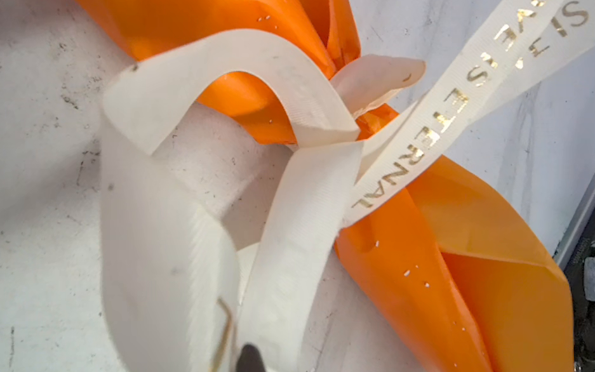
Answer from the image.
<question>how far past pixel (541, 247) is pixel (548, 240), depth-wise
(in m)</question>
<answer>0.223 m.</answer>
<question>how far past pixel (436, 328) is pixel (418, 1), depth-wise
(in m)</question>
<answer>0.106 m.</answer>
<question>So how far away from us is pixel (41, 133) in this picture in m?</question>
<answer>0.164 m.</answer>
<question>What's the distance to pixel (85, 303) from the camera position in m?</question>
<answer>0.175 m.</answer>
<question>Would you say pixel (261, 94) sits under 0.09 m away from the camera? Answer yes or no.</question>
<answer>No.</answer>
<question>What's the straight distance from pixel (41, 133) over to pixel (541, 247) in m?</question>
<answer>0.205 m.</answer>
